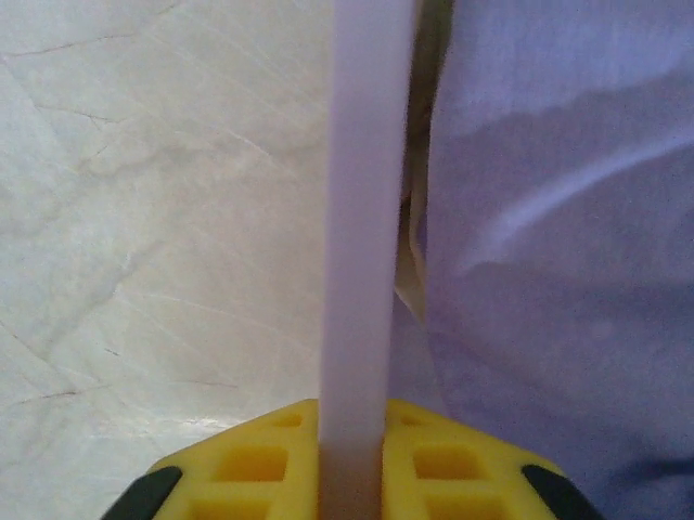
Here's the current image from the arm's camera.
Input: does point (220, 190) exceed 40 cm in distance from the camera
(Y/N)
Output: N
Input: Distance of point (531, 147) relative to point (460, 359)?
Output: Best guess: 7.4 cm.
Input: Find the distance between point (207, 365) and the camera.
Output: Close to 15.6 cm.
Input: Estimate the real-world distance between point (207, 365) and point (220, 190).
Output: Straight line: 6.4 cm.
